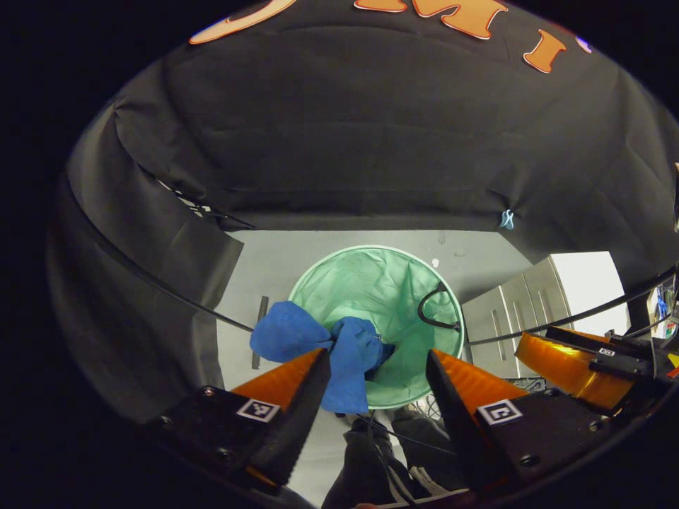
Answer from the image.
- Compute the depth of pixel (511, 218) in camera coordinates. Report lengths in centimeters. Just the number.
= 99.3
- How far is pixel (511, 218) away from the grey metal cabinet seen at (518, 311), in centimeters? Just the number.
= 79.7
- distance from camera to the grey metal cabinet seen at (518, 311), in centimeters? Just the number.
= 49.3
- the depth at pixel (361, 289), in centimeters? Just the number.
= 70.8
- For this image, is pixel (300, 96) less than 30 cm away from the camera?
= no
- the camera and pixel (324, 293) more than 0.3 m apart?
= yes
